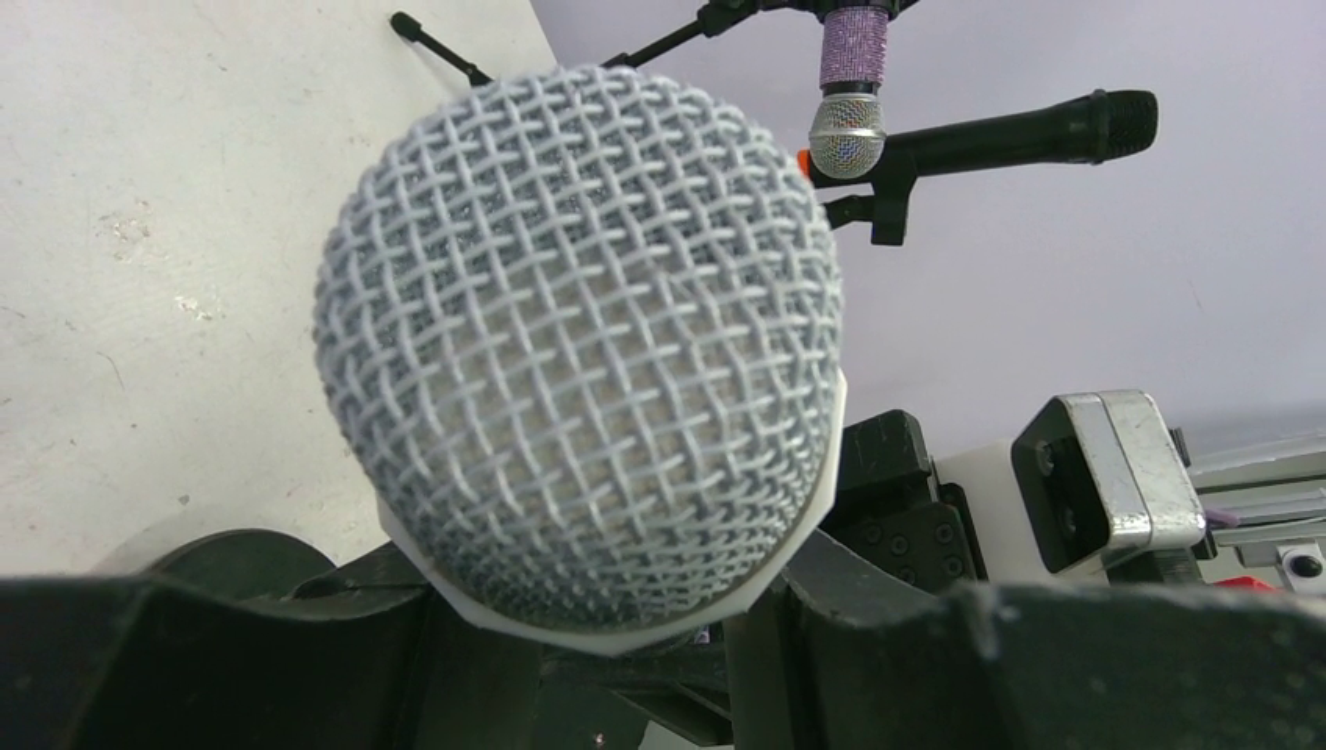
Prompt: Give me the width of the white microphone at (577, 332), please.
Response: 5.5 cm

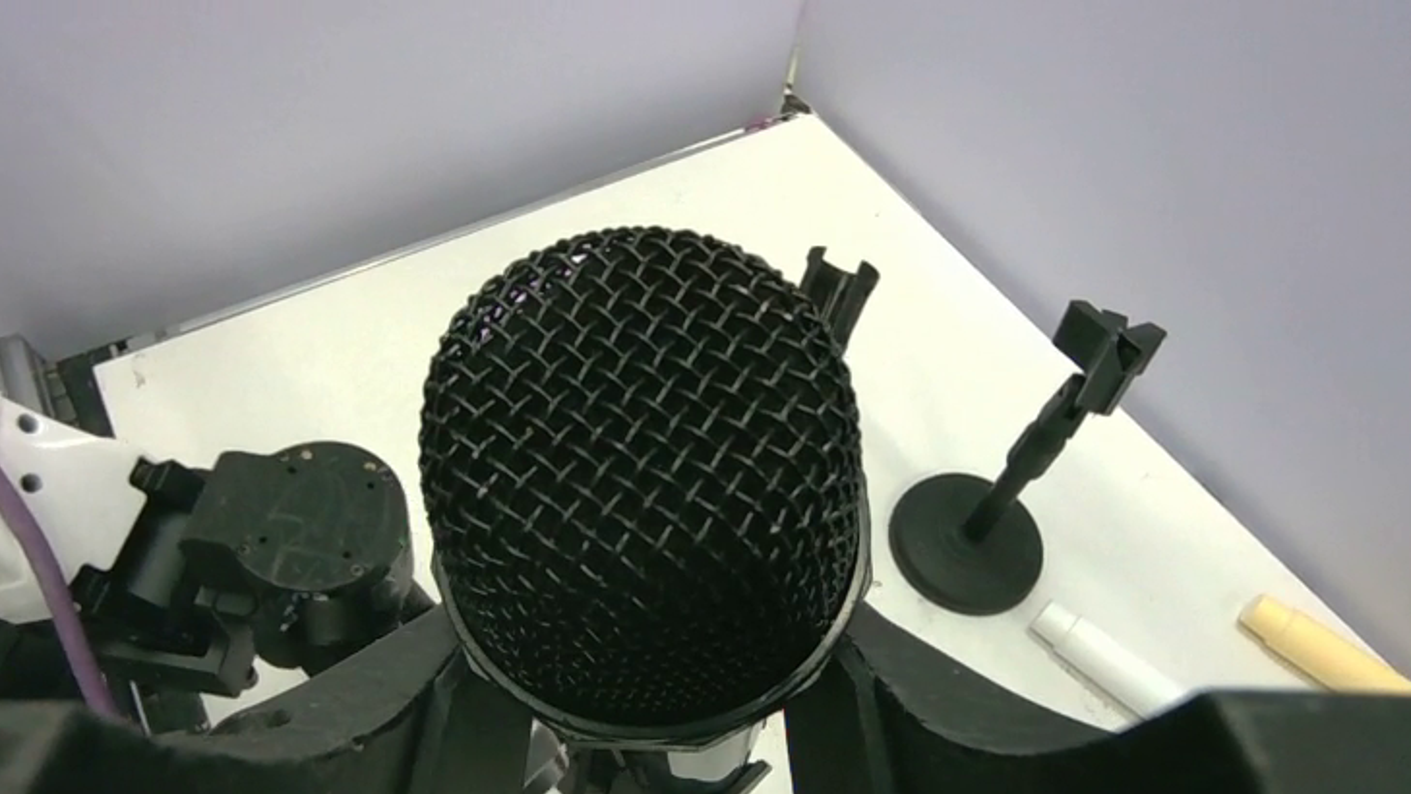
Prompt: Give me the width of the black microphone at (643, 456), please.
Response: 5.3 cm

